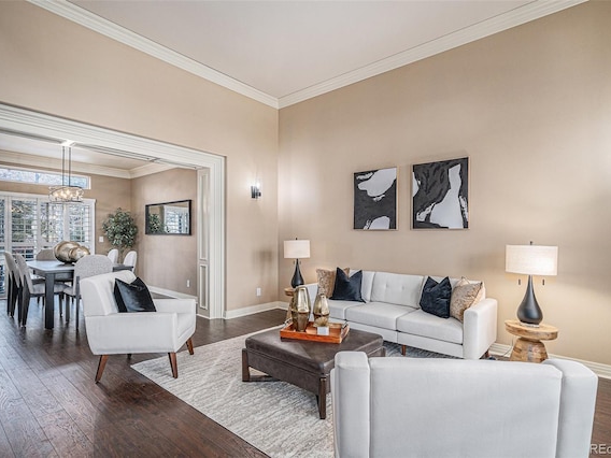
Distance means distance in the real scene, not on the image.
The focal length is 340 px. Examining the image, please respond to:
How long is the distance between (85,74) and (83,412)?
137 inches

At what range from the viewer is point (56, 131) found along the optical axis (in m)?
3.75

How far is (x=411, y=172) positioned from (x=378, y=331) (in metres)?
2.11

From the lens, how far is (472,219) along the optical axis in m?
3.91

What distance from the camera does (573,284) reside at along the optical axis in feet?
10.8

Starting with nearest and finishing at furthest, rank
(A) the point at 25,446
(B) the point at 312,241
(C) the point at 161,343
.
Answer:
(A) the point at 25,446
(C) the point at 161,343
(B) the point at 312,241

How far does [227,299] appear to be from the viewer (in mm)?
5383

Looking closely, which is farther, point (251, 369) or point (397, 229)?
point (397, 229)

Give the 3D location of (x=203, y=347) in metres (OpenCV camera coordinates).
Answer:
(-1.19, 1.39, 3.98)

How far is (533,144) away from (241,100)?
4234 millimetres

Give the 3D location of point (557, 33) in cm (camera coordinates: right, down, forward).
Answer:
(260, -201, 339)

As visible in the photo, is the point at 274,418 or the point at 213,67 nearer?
the point at 274,418

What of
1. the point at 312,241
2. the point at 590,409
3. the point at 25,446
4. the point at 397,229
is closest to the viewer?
the point at 590,409

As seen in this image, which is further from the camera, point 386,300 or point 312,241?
point 312,241

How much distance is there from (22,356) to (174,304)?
1.70 m

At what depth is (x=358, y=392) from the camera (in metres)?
1.21

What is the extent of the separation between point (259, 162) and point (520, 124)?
152 inches

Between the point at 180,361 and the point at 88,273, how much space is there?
7.85ft

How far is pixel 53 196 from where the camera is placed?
6137 millimetres

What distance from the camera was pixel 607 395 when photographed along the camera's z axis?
2.78 metres

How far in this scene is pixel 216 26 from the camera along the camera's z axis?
158 inches

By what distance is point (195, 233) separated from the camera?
6.83m

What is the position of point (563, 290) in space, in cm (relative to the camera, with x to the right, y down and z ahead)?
(262, 63, 334)
